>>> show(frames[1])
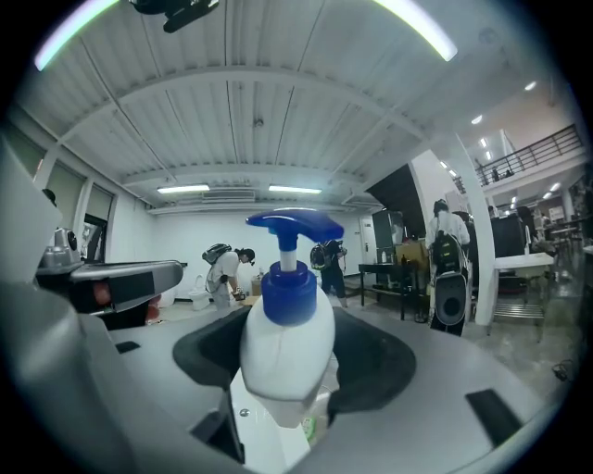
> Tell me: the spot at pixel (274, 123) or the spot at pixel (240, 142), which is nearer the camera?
The spot at pixel (274, 123).
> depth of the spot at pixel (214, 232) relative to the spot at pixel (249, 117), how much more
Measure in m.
Approx. 1.95 metres.
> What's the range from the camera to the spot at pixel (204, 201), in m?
Approx. 2.88 metres.
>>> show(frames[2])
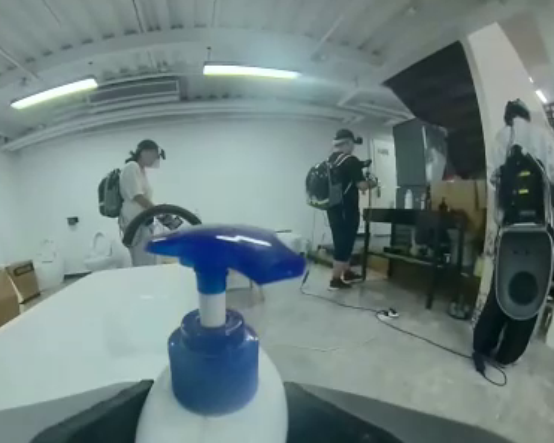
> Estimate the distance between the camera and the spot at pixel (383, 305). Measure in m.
Approx. 1.89 metres.
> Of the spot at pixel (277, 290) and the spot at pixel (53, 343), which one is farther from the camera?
The spot at pixel (277, 290).
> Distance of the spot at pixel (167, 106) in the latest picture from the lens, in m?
Approx. 2.80 metres.
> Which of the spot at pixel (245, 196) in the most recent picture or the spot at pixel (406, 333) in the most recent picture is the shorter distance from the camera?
The spot at pixel (406, 333) in the most recent picture.
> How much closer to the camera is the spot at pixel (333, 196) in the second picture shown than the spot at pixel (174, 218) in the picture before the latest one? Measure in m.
0.86 metres.
